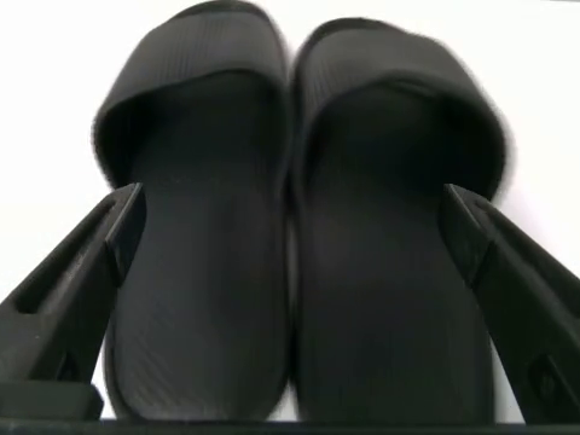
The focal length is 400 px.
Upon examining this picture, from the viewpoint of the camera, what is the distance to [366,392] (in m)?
0.164

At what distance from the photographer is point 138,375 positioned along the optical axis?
162 mm

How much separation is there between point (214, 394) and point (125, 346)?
44 mm

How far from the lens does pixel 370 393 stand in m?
0.164

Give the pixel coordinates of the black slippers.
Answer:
[203,279]

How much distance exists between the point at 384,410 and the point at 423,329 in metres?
0.037

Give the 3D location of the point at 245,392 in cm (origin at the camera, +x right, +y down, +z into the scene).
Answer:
(-1.9, 7.2, 16.1)

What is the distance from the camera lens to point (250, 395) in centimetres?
16.1

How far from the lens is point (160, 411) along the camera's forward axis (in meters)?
0.158

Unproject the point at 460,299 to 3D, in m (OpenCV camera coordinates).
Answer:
(0.075, 0.036, 0.178)

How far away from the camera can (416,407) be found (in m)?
0.162

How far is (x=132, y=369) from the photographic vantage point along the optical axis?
0.535 feet

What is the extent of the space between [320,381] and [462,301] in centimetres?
7.1

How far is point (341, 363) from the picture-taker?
0.166 m
